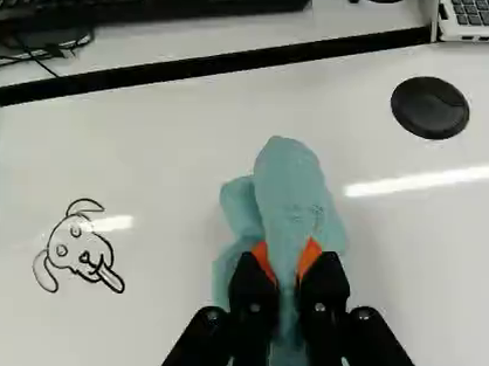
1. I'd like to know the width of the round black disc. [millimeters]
My estimate is 93 mm.
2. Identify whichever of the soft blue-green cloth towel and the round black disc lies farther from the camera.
The round black disc lies farther out.
